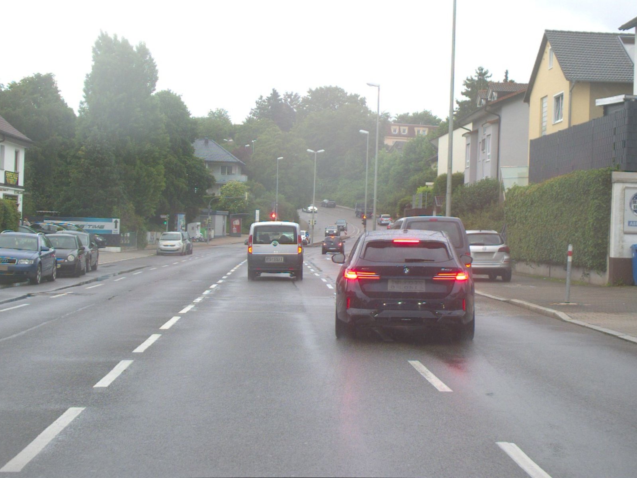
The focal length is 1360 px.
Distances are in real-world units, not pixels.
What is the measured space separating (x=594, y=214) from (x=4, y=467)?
3053cm

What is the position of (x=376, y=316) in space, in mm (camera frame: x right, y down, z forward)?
(752, 985, 17604)

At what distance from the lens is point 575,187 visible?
39567mm

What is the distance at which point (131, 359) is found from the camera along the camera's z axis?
1575 centimetres

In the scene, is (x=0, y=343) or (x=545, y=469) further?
(x=0, y=343)

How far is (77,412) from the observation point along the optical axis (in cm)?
1137

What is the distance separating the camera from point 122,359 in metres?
15.7

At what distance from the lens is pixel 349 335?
695 inches

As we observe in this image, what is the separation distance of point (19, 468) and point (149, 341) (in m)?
9.98

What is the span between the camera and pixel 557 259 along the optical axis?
4240 centimetres

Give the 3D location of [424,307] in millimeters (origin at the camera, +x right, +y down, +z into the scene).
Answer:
(1357, 867, 17489)

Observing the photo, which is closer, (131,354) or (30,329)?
(131,354)

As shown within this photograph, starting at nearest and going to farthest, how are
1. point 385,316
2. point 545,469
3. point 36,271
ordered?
point 545,469, point 385,316, point 36,271

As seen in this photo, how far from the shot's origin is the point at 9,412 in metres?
11.4

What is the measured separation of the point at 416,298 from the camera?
17519mm

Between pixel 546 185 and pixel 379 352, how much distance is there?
98.2 feet

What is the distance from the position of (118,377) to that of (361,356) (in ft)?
14.3

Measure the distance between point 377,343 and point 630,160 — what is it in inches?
767

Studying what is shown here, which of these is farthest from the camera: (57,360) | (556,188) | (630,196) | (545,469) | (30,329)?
(556,188)

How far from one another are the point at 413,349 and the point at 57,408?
7105mm

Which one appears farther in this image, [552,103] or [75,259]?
[552,103]

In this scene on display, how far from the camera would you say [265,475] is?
8.45 m

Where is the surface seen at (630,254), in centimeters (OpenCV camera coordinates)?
(806, 40, 3537)
